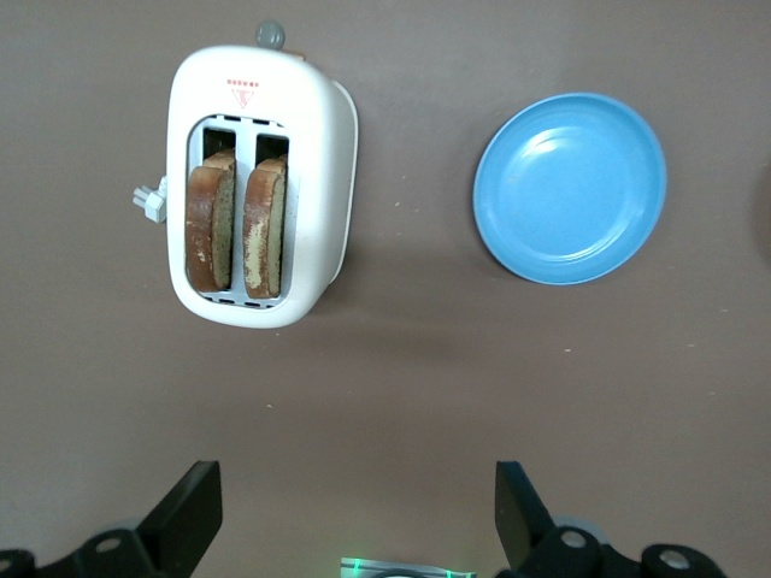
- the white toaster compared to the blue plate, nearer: white toaster
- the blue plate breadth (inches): 8
